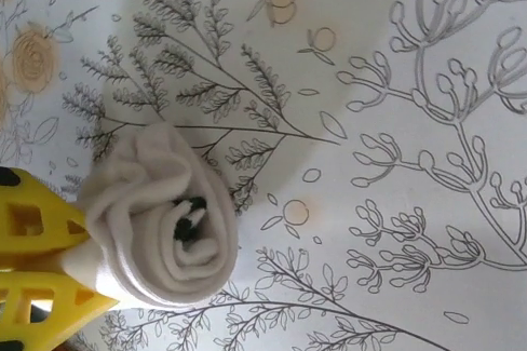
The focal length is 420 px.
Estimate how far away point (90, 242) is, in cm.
12.7
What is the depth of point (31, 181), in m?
0.131
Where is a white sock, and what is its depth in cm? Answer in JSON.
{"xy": [164, 227], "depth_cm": 12.5}
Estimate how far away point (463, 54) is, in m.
0.112
